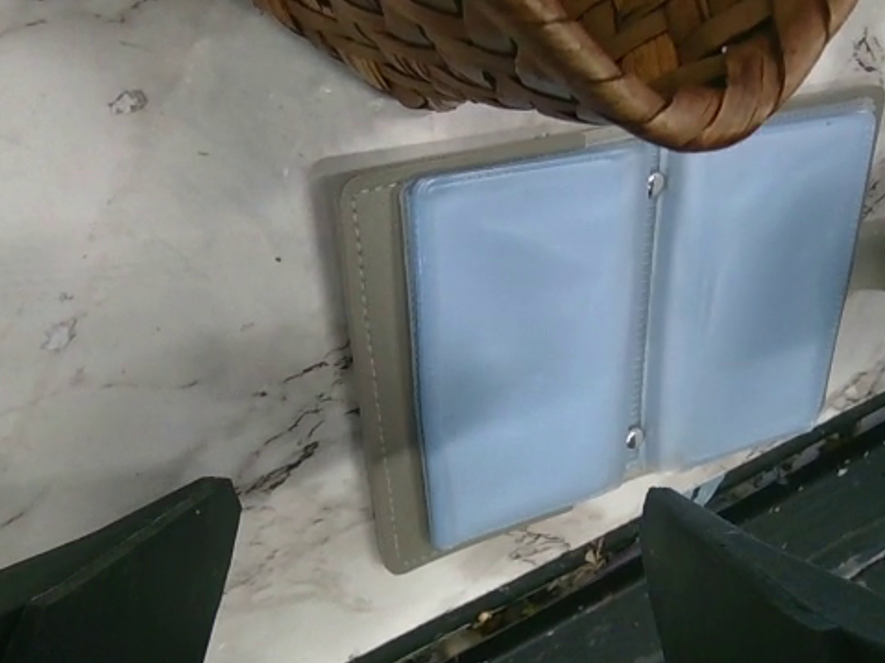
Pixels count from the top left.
Q: please estimate depth for the woven tray at (680,54)
A: 3.8 inches.
Q: Side offset from my fingertips to the woven tray at (680,54)?
A: Right 1.4 inches.
